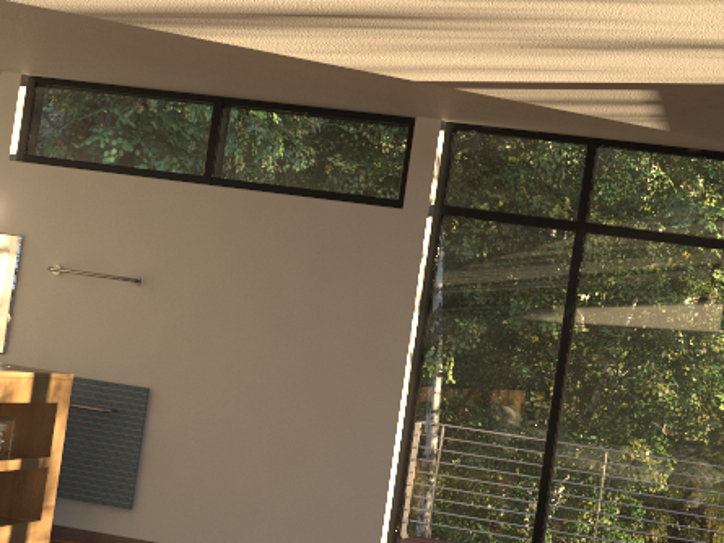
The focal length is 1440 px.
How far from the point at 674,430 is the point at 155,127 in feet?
11.0

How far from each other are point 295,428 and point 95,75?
2112 mm

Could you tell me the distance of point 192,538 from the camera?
312 inches

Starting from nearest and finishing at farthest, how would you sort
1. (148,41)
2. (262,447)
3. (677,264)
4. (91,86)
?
1. (148,41)
2. (677,264)
3. (262,447)
4. (91,86)

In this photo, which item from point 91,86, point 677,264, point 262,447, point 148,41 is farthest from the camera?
point 91,86

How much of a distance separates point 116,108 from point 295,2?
13.7 feet

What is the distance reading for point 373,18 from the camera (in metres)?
4.51

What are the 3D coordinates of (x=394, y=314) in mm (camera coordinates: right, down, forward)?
(176, 231, 7686)

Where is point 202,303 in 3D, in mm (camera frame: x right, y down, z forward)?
(-861, 178, 8014)

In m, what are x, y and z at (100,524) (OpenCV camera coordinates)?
(-1.43, 1.40, 8.08)

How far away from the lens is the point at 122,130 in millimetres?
8336

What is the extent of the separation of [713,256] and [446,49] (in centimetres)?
295

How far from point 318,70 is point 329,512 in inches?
119

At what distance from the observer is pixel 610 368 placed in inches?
292

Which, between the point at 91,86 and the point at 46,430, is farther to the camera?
the point at 91,86

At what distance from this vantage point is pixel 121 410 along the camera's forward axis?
26.5ft

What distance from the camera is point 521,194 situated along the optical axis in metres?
7.65

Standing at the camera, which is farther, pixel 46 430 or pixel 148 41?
pixel 46 430

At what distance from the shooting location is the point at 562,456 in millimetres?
7463

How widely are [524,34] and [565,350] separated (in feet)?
10.2

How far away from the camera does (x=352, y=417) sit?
7.71 metres

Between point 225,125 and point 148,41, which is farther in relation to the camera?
point 225,125

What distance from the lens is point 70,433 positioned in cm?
816
